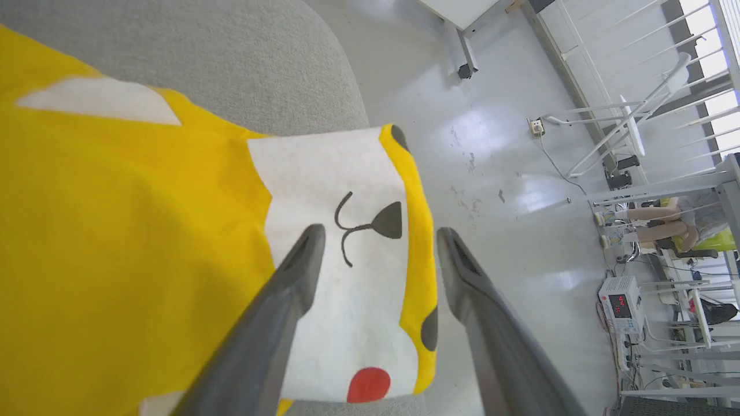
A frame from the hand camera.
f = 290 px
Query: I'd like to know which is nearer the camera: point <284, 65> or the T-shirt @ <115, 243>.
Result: the T-shirt @ <115, 243>
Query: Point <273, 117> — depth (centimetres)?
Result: about 21.5 centimetres
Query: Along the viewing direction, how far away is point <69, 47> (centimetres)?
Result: about 13.9 centimetres
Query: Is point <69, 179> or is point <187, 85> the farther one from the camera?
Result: point <187, 85>
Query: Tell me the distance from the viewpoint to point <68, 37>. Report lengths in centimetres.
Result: about 14.0 centimetres
